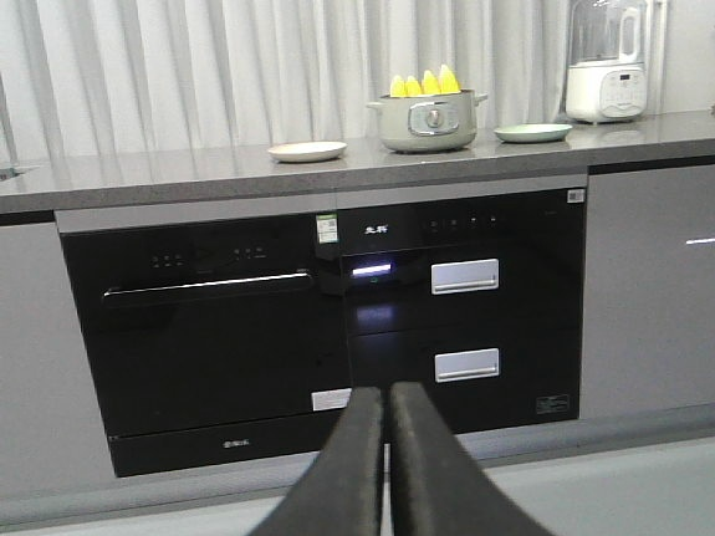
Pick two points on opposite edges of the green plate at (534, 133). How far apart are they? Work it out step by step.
Actual size ≈ 17.7 cm
Edges: (496, 136), (568, 132)
Size in the image = √((568 − 496)² + (136 − 132)²) = 72 px
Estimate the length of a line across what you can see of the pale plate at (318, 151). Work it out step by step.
Actual size ≈ 17.8 cm
Edges: (270, 154), (345, 150)
Size in the image = √((345 − 270)² + (154 − 150)²) = 75 px
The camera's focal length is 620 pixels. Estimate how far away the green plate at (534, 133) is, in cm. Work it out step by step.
Depth = focal length × actual size ÷ size in the image = 620 × 17.7 ÷ 72 = 152.4 cm
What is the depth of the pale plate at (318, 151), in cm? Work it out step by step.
Depth = focal length × actual size ÷ size in the image = 620 × 17.8 ÷ 75 = 147.1 cm
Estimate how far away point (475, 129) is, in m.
1.52
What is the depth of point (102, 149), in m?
1.88
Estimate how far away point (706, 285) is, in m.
1.55
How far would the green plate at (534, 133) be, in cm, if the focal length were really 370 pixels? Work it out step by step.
Depth = focal length × actual size ÷ size in the image = 370 × 17.7 ÷ 72 = 91.0 cm
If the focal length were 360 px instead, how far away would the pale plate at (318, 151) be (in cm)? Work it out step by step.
Depth = focal length × actual size ÷ size in the image = 360 × 17.8 ÷ 75 = 85.4 cm
